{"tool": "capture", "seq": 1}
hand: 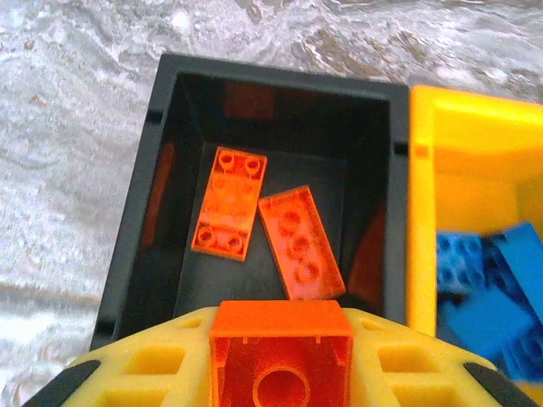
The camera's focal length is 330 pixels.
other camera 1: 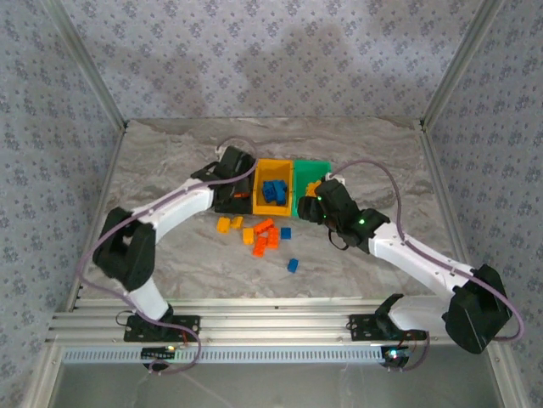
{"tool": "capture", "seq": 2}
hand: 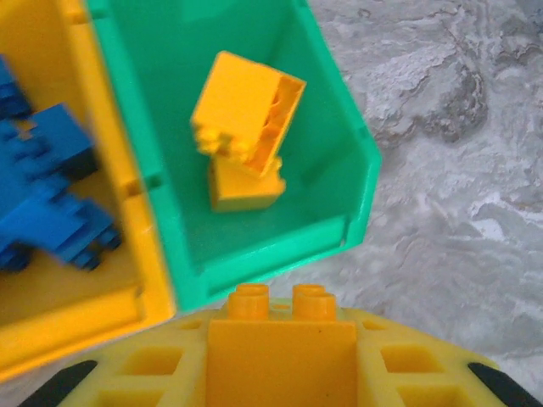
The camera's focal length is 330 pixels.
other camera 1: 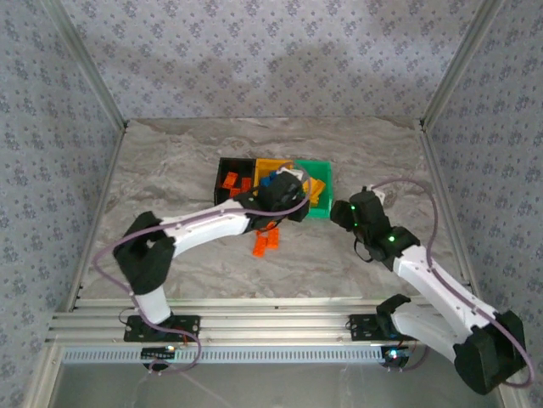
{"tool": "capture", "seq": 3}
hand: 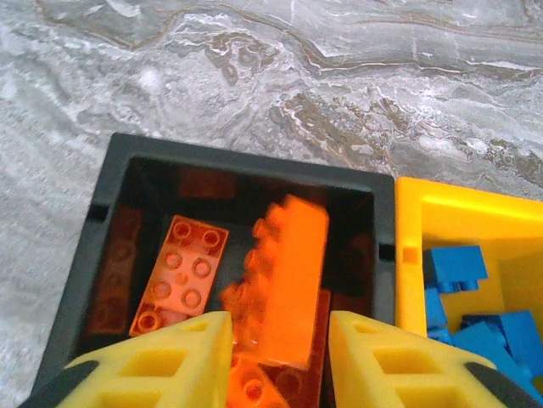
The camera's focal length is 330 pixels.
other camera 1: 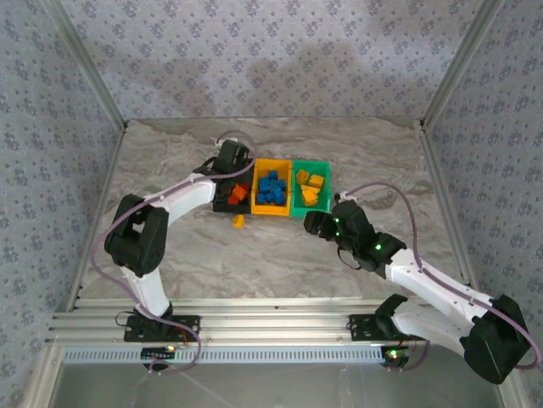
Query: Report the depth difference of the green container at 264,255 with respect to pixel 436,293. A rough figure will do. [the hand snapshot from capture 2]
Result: Approximately -7 cm.
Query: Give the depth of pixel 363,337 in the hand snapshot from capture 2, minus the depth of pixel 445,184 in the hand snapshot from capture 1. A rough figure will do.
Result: -16 cm.
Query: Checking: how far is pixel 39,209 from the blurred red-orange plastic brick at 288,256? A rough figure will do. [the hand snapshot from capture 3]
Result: Approximately 16 cm.
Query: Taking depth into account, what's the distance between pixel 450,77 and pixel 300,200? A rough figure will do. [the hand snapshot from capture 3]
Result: Approximately 21 cm.
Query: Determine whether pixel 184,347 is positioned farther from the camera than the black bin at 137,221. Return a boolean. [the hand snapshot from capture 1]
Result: False
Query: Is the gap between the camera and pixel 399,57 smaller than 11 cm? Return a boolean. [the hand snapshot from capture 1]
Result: False
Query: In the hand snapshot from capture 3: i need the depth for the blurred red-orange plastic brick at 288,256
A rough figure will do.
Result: Approximately 14 cm.
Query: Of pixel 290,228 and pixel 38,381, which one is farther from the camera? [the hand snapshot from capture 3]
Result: Pixel 290,228.
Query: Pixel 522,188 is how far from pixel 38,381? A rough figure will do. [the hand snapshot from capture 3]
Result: Approximately 30 cm.
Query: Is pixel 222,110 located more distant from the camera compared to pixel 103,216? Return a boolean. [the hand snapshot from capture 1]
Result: False
